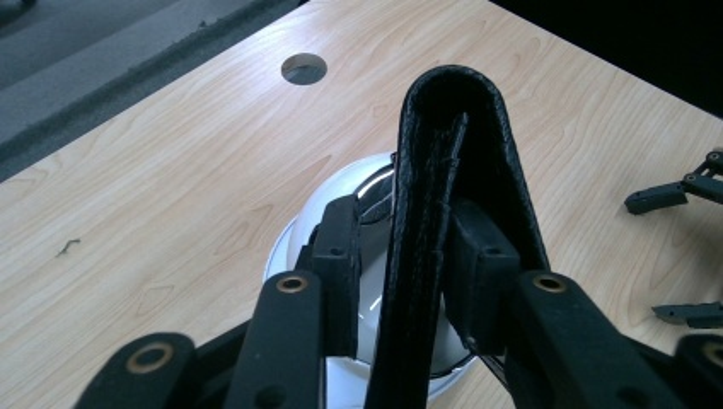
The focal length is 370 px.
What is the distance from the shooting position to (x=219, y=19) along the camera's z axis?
133.9cm

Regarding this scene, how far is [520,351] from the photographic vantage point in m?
0.069

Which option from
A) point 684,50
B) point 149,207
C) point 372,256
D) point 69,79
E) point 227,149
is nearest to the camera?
point 372,256

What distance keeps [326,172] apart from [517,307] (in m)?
0.276

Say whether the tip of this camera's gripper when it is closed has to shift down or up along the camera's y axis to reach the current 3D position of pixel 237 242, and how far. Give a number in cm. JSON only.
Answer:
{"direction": "down", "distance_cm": 2.3}

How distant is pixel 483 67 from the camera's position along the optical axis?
407 mm

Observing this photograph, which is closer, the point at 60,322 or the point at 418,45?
the point at 60,322

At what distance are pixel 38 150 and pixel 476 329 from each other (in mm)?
1363

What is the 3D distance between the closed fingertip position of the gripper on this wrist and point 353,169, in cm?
9.5

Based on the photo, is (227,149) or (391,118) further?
(391,118)

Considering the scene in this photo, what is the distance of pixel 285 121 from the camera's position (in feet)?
1.188

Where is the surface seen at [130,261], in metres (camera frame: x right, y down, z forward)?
(-0.182, 0.045, 0.289)

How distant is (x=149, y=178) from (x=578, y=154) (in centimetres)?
39.9

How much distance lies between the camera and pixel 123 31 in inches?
50.68

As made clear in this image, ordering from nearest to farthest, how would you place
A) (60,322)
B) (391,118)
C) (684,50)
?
(60,322) < (391,118) < (684,50)

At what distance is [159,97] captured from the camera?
37.1 cm

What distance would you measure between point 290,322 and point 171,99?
37.8 centimetres

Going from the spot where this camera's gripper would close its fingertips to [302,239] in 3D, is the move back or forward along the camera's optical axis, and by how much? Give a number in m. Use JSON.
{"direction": "forward", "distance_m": 0.078}

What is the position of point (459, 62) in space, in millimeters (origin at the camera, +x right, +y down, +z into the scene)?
(108, -158, 409)

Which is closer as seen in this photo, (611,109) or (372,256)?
(372,256)

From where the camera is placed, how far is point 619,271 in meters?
0.298

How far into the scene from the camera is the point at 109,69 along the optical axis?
47.33 inches

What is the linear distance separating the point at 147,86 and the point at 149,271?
1.118 metres

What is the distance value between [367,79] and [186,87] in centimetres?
18.7

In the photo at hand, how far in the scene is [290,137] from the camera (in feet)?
1.159

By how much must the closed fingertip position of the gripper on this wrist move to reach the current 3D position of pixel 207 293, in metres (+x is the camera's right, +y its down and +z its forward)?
(-0.127, 0.060, 0.166)

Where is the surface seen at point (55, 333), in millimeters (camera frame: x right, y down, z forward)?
(-219, 92, 263)
